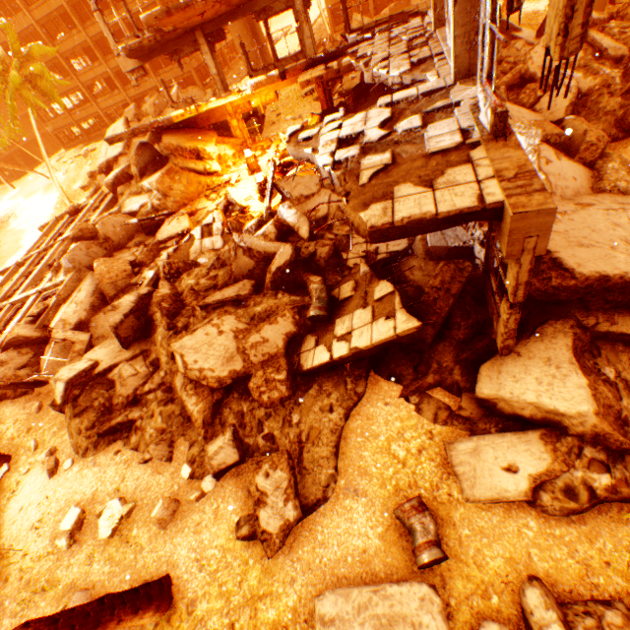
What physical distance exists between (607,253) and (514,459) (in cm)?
390

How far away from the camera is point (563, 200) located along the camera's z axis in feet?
26.0

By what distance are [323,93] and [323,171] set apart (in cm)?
1224

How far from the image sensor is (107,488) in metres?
7.35

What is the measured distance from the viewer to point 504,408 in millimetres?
5652

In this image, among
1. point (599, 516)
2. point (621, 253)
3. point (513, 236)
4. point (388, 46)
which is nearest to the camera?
point (513, 236)

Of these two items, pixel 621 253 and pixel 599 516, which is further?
pixel 621 253

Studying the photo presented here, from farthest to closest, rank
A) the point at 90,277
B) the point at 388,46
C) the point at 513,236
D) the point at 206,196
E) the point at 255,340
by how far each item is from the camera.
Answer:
the point at 206,196, the point at 90,277, the point at 388,46, the point at 255,340, the point at 513,236

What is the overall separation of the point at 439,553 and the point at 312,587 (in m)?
2.20

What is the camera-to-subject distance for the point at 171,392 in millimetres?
8469

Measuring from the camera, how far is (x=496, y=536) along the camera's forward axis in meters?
4.89

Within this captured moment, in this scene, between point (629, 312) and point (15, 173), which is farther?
point (15, 173)

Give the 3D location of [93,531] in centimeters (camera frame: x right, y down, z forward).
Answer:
(-484, 471, 687)

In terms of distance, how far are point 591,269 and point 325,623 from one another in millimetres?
6781

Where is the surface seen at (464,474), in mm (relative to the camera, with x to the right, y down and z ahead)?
(2569, 2755, 5426)

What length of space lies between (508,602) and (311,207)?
34.9 feet

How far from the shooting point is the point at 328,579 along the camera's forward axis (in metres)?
5.18

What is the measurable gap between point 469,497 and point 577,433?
1.99 m

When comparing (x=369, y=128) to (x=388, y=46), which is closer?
(x=369, y=128)

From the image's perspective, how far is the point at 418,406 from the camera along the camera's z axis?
668 centimetres

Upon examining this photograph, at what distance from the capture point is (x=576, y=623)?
4020 mm

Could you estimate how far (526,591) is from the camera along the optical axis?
4.41 metres

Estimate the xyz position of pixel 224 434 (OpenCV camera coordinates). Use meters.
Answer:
(-2.01, 2.67, 7.02)
